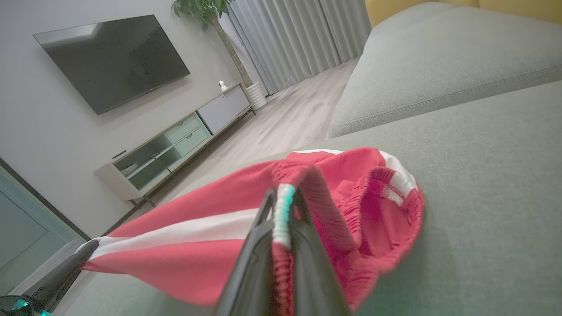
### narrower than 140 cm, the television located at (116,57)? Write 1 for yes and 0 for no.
1

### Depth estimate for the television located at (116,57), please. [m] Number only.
1.942

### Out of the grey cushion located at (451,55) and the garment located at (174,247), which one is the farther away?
grey cushion

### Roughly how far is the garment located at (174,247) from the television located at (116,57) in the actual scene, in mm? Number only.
2548

